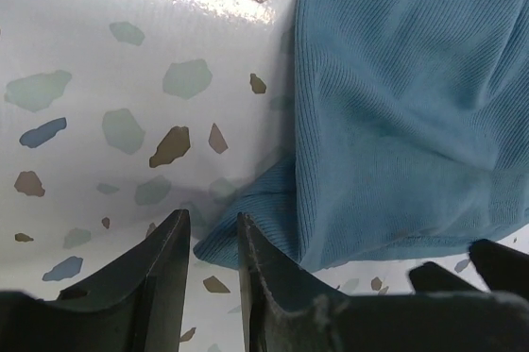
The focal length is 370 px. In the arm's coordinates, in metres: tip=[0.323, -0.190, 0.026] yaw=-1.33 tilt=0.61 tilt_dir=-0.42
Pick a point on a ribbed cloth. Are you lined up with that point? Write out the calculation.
Ribbed cloth: pixel (410, 165)
Where the gripper would land if it went straight down: (199, 200)
Offset right in the picture ≈ 0.117 m
Offset up in the picture ≈ 0.001 m
Picture right, in the arm's axes = (cos(yaw), sin(yaw)) = (cos(-1.33), sin(-1.33)) = (0.238, -0.971)
Picture up, in the arm's axes = (-sin(yaw), cos(yaw)) = (0.971, 0.238)
Move = offset right * picture right + offset up * picture up = 0.117 * (0.238, -0.971) + 0.001 * (0.971, 0.238) = (0.029, -0.113) m
Goal = tip + move = (0.323, -0.190) + (0.029, -0.113) = (0.352, -0.303) m
Length of the move = sqrt(0.029^2 + (-0.113)^2) = 0.117 m
Lined up (within 0.02 m)? 0.117 >= 0.02, so no
